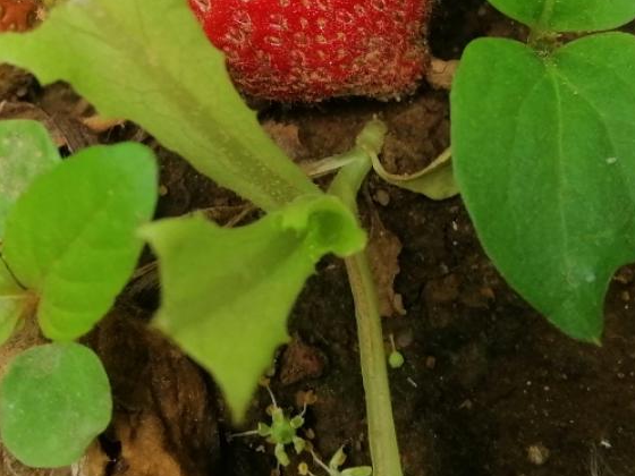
[INFO] direct distance the heart-shaped green leaf at pixel (x=572, y=163)–the point at (x=123, y=98) (cm): 4.0
[INFO] the heart-shaped green leaf at pixel (x=572, y=163) camera depth (cm): 14.8
[INFO] the point at (x=72, y=26) distance from the green plant stalk at pixel (x=372, y=346) (cm): 4.4
[INFO] true distance the point at (x=40, y=431) to the point at (x=252, y=176) (cm): 2.9
[INFO] the green plant stalk at pixel (x=372, y=346) camera distance (cm): 16.0
